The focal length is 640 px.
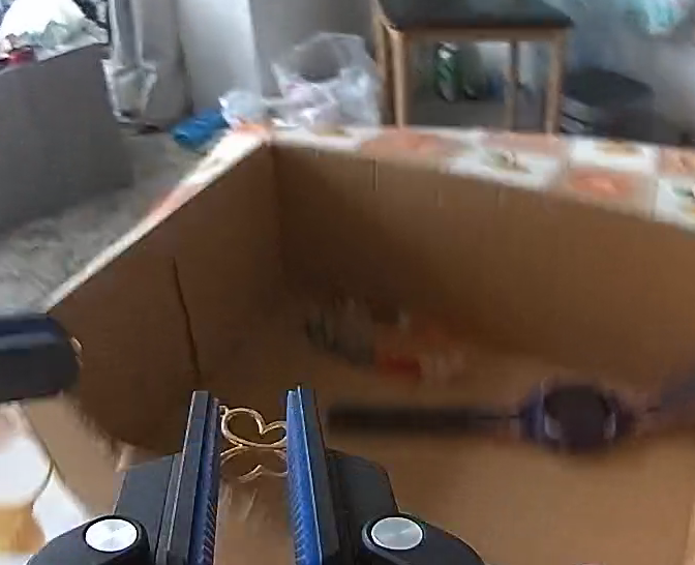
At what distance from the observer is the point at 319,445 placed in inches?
3.90

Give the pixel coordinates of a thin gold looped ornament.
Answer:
[250,434]

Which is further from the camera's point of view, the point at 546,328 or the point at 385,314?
the point at 385,314

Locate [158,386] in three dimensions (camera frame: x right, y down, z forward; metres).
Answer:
(-0.111, 0.062, 0.362)

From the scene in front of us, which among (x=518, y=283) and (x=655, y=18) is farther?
(x=655, y=18)

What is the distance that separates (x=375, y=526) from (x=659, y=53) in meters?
1.92

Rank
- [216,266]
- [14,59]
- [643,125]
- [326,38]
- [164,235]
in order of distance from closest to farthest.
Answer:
[164,235] → [216,266] → [14,59] → [643,125] → [326,38]

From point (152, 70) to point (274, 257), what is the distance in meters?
1.50

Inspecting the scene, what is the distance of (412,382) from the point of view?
0.38 m

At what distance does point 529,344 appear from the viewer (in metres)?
0.38

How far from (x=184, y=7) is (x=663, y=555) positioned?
1.78m

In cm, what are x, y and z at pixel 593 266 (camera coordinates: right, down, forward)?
(13.6, -0.8, 33.3)

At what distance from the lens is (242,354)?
0.41 m

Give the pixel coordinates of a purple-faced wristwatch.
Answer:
(575, 409)

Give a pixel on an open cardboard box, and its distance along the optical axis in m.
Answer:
[463, 229], 0.363 m

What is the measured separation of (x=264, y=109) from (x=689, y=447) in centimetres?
144.5

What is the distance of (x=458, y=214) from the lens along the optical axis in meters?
0.36

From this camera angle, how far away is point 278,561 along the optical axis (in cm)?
29.3

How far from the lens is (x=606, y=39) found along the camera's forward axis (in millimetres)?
1664

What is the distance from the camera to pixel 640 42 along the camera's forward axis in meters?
1.62
